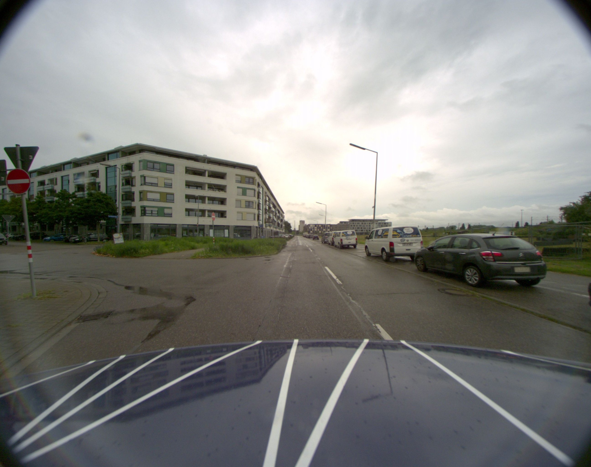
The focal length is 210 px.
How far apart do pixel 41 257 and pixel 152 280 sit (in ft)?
45.3

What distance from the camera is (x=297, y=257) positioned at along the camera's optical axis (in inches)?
594

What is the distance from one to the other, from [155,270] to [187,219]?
35488mm

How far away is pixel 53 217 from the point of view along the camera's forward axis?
34680 millimetres

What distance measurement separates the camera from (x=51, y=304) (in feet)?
16.5

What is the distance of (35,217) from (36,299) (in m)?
55.0

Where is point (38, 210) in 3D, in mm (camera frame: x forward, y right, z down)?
(39417, -49002, -4745)

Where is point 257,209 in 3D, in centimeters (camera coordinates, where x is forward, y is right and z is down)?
(5132, -959, -648)

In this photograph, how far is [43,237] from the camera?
4135 centimetres

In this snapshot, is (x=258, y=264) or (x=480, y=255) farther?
(x=258, y=264)

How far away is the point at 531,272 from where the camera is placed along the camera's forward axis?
534 cm

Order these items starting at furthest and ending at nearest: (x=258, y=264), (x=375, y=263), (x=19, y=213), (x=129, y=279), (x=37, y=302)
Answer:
(x=19, y=213) > (x=375, y=263) > (x=258, y=264) > (x=129, y=279) > (x=37, y=302)

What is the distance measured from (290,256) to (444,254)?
1004 cm

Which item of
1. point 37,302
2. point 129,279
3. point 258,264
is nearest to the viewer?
point 37,302

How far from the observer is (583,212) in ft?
109

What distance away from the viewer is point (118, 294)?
6030mm

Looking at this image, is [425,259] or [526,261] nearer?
[526,261]

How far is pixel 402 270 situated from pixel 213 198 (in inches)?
1768

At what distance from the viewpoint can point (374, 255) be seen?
43.8 ft

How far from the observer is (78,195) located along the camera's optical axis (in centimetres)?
3820

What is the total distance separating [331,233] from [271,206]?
1882 inches

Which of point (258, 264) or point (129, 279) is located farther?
point (258, 264)

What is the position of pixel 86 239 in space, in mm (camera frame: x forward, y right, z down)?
(31815, -32222, 613)
